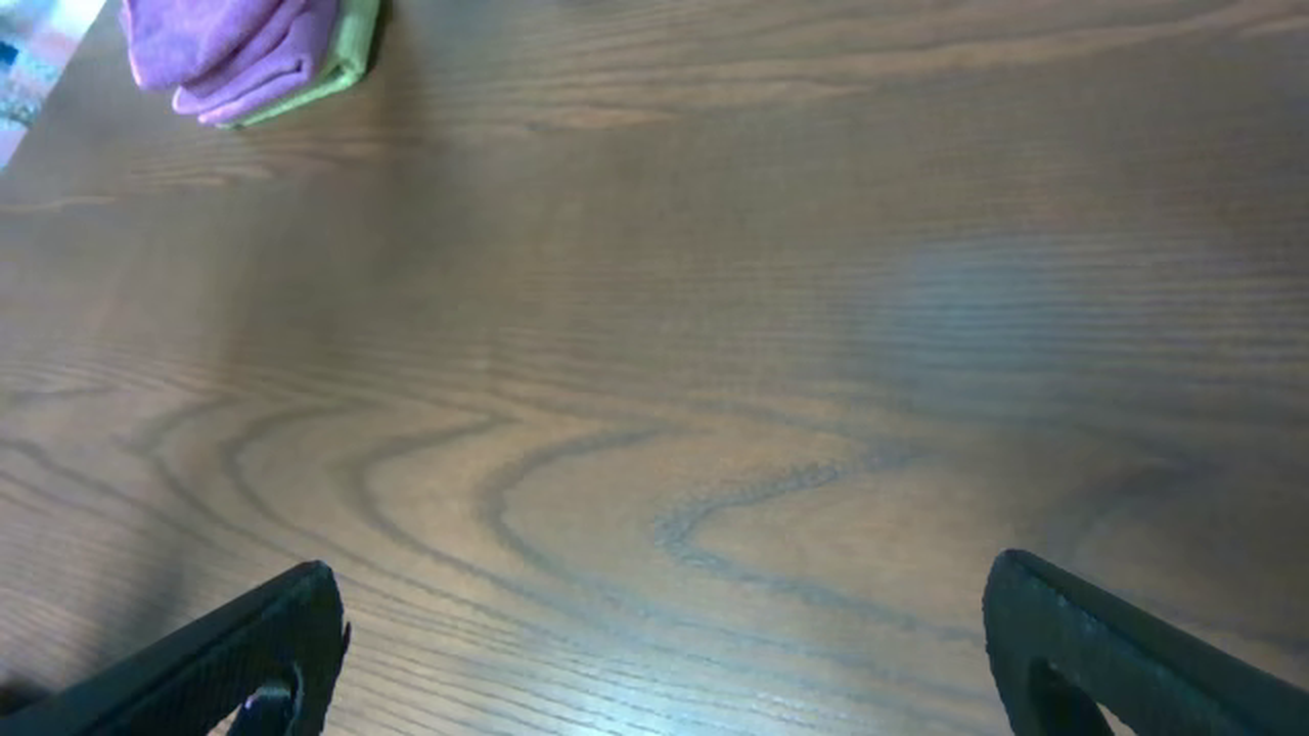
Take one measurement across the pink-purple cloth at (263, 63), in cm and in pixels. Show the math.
Real size ≈ 4.5 cm
Edges: (247, 44), (288, 92)
Apparent size = sqrt((288 - 247)^2 + (92 - 44)^2) = 63 px
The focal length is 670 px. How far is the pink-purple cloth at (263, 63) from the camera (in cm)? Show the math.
Depth = focal length * real size / apparent size = 670 * 4.5 / 63 = 47.9 cm
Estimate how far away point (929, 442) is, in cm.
25.2
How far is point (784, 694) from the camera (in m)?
0.239
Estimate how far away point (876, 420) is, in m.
0.262
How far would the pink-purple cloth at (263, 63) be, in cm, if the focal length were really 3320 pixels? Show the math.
Depth = focal length * real size / apparent size = 3320 * 4.5 / 63 = 237.1 cm
